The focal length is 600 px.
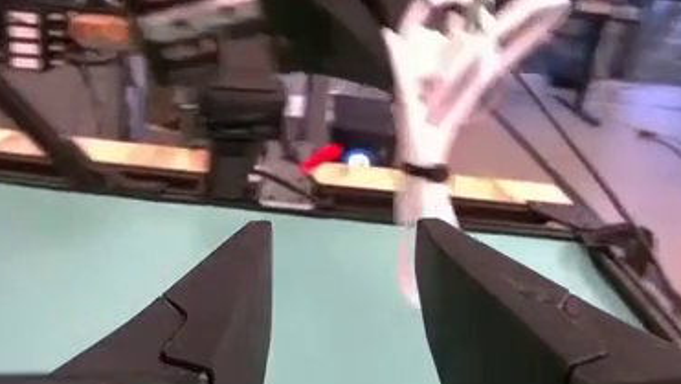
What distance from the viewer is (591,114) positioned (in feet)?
14.10

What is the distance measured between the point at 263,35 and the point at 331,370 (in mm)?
250

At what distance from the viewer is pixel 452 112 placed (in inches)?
7.36

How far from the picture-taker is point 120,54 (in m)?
1.58

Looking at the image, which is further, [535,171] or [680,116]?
[680,116]

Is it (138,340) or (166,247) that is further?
(166,247)

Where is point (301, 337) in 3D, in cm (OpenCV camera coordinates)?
(-2.9, 10.4, 44.1)

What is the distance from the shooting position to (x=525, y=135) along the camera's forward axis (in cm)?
369.6

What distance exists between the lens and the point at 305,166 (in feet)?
2.17

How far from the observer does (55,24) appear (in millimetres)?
1579

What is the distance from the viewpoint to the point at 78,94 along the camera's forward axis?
167.1cm

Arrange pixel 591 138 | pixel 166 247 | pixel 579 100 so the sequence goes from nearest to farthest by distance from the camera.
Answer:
1. pixel 166 247
2. pixel 591 138
3. pixel 579 100

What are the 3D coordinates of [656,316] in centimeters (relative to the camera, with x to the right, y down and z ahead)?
(25.2, 9.9, 50.1)

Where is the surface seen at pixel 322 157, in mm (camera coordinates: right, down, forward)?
(-23, -42, 699)

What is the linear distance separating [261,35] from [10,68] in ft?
5.47

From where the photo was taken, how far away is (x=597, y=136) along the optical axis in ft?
12.77

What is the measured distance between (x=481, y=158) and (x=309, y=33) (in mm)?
3099

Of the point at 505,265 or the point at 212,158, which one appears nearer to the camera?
the point at 505,265

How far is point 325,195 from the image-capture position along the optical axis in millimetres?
637

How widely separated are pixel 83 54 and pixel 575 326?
1.76m

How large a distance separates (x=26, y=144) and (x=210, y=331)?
705mm

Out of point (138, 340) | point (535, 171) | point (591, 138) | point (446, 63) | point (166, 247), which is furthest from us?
point (591, 138)

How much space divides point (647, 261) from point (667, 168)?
3.33 meters
